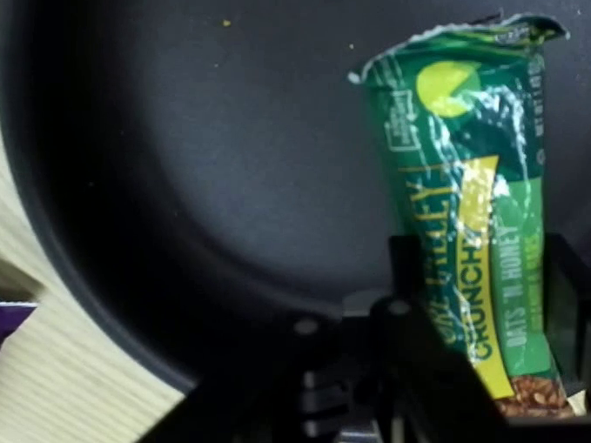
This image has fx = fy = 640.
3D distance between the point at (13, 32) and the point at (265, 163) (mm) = 110
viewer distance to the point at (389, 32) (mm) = 248
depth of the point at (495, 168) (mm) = 139
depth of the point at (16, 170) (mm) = 198
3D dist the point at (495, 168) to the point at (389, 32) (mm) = 126
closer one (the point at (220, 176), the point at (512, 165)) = point at (512, 165)
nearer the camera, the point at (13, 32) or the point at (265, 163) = point at (13, 32)
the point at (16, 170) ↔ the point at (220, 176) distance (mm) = 86
